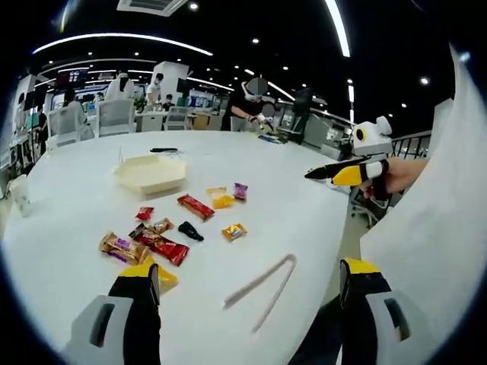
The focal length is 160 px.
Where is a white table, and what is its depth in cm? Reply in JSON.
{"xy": [305, 212], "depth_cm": 41.5}
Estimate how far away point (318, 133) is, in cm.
514.4
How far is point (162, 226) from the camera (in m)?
0.24
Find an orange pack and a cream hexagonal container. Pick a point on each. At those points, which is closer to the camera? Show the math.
Orange pack: pixel (233, 232), depth: about 27.4 cm
Cream hexagonal container: pixel (151, 172), depth: about 39.9 cm
Depths: 27.4 < 39.9
Closer: orange pack
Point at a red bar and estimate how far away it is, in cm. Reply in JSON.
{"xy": [195, 207], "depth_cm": 30.8}
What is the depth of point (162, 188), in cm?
33.4
